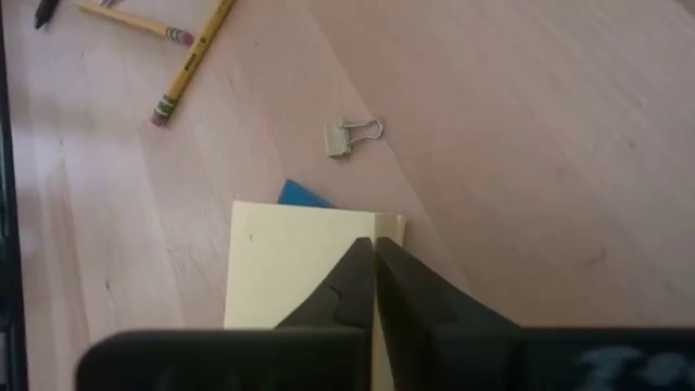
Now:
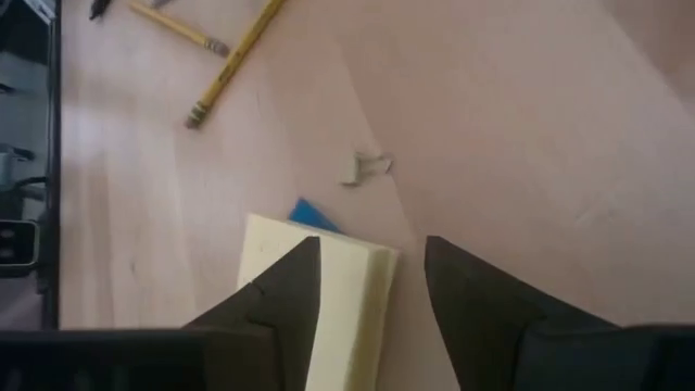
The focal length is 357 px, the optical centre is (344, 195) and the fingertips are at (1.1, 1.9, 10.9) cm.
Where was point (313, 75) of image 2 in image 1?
[288, 48]
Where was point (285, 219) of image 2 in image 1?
[273, 204]
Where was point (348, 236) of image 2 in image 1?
[344, 211]
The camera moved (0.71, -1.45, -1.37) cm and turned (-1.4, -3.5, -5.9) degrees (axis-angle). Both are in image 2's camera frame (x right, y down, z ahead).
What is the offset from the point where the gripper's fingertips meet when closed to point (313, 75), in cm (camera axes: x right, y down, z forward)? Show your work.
Match in image 1: (288, 48)
Lens distortion: small
Corrected for the turn = (288, 48) rotated by (1.4, 3.5, 5.9) degrees = (326, 35)
Shift in y = 35 − 75 = -40 px
Pixels from centre = 35 − 195 = -160 px
Depth = (focal length × move down − pixels from centre × move ahead) / shift = (357 × (-1.45) − (-160) × (-1.37)) / (-40) = (-517.65 − 219.2) / (-40) = -736.85 / (-40) = 18.4 cm
Right of the camera = (x − centre x) × depth / focal length = (313 − 344) × 18.4 / 357 = -1.6 cm
Down from the camera = (y − centre y) × depth / focal length = (75 − 195) × 18.4 / 357 = -6.2 cm
Offset = (right, down, depth) − fingertips = (-1.6, -6.2, 18.4) − (1.1, 1.9, 10.9) = (-2.7, -8.1, 7.5) cm
Is that point where the fingertips would close? no
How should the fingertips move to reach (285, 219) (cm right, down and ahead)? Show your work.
Match in image 1: (273, 204)
Lens distortion: small
Corrected for the turn = (273, 204) rotated by (1.4, 3.5, 5.9) degrees = (295, 189)
Shift in y = 189 − 219 = -30 px
Pixels from centre = 189 − 195 = -6 px
Depth = (focal length × move down − pixels from centre × move ahead) / shift = (357 × (-1.45) − (-6) × (-1.37)) / (-30) = (-517.65 − 8.22) / (-30) = -525.87 / (-30) = 17.5 cm
Right of the camera = (x − centre x) × depth / focal length = (285 − 344) × 17.5 / 357 = -2.9 cm
Down from the camera = (y − centre y) × depth / focal length = (219 − 195) × 17.5 / 357 = 1.2 cm
Offset = (right, down, depth) − fingertips = (-2.9, 1.2, 17.5) − (1.1, 1.9, 10.9) = (-4.0, -0.7, 6.6) cm
Is that point where the fingertips would close? no
